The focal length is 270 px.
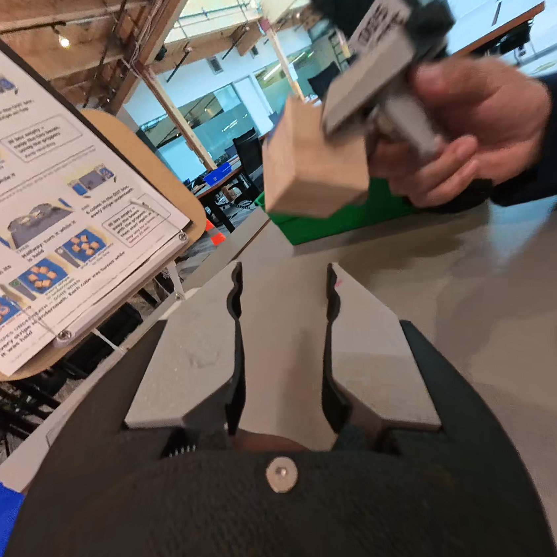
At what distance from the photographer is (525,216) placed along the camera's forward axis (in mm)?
241

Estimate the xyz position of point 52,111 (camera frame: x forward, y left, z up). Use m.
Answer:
(0.378, 0.303, 0.224)

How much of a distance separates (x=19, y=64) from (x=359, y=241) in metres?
0.51

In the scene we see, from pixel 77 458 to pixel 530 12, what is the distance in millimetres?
1876

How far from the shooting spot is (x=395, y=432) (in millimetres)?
58

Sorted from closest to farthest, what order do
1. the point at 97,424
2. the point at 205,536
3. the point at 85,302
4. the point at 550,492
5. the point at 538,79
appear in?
the point at 205,536 < the point at 97,424 < the point at 550,492 < the point at 538,79 < the point at 85,302

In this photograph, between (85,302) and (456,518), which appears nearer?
(456,518)

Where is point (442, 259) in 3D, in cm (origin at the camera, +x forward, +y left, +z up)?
(25.6, -16.2, 1.8)

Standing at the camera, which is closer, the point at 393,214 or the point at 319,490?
the point at 319,490

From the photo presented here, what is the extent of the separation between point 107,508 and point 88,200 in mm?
423

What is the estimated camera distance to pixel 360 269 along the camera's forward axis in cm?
31.8

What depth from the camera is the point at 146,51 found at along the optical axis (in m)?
5.01

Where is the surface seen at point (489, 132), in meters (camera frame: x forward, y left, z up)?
(0.183, -0.146, 0.100)

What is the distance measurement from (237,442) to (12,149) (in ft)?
1.43

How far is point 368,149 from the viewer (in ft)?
0.65

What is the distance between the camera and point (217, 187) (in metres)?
2.87

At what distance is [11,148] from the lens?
0.35m

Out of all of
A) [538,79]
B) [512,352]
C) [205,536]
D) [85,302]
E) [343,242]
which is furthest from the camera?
[343,242]

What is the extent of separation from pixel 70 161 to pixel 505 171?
488 millimetres

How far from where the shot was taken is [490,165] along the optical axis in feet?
0.63

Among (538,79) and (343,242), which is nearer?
(538,79)

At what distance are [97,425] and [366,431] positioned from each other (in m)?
0.06

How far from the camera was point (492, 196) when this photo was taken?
0.791 feet
